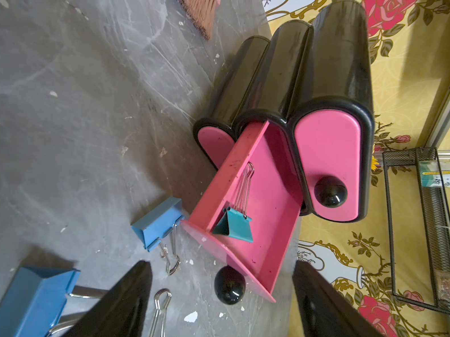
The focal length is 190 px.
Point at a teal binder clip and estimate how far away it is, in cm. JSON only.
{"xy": [232, 226], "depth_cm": 18.3}
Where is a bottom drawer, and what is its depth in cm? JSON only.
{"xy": [275, 198], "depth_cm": 27.5}
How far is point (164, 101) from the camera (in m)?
0.210
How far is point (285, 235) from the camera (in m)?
0.272
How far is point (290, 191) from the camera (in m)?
0.293
